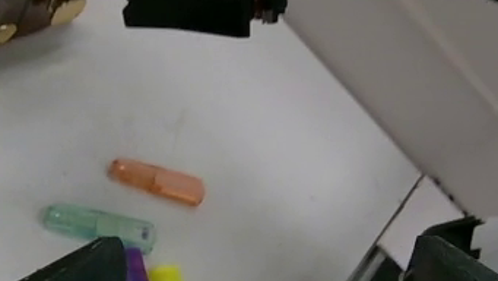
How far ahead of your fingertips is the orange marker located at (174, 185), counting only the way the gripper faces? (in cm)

23.4 centimeters

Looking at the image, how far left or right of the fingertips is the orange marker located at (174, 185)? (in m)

left by 0.092 meters

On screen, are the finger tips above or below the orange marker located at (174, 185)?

below

